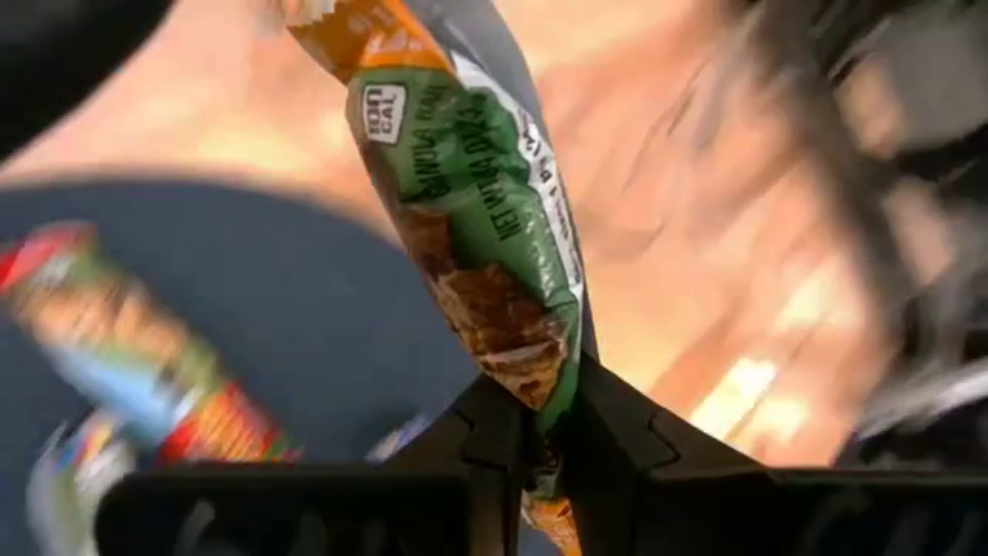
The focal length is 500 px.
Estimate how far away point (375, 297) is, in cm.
26.0
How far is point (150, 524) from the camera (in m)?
0.035
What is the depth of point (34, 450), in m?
0.189
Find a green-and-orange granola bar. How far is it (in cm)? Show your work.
Pixel: (479, 201)
Endpoints: (427, 282), (568, 213)
Size in the image = √((568 − 427)² + (282 − 213)²) = 157 px
True size ≈ 2.3 cm
Depth = focal length × true size / size in the image = 500 × 2.3 / 157 = 7.3 cm
